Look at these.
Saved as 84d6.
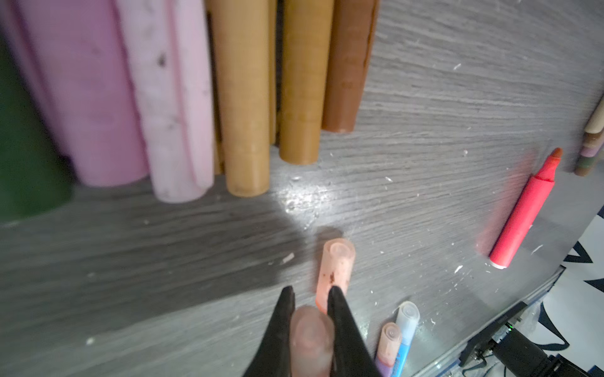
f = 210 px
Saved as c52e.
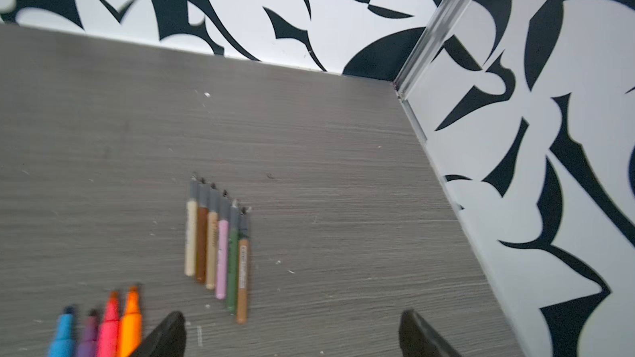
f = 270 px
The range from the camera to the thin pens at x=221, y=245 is 12.0 inches.
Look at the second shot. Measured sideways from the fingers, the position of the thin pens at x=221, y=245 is 3.5 inches to the left.
